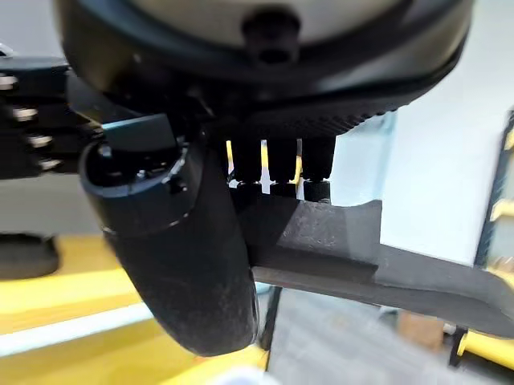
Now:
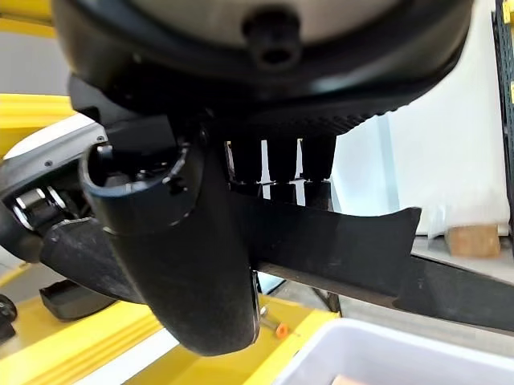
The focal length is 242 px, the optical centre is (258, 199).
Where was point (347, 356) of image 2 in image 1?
out of view
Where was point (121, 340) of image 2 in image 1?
[37, 320]
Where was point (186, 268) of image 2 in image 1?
on the gripper
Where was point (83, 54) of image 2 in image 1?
on the gripper
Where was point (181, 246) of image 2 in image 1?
on the gripper
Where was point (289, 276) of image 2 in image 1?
moved
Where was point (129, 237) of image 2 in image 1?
on the gripper
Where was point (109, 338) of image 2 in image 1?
[26, 315]
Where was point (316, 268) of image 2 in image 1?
moved
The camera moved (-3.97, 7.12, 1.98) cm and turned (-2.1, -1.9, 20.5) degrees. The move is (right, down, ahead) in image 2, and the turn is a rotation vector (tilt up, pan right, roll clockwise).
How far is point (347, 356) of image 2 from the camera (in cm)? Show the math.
Same point in image 1: out of view, so can't triangulate
Estimated depth ≈ 45.1 cm
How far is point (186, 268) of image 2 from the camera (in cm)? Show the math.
Same point in image 1: it moves with the camera, so can't triangulate
Estimated depth ≈ 7.0 cm
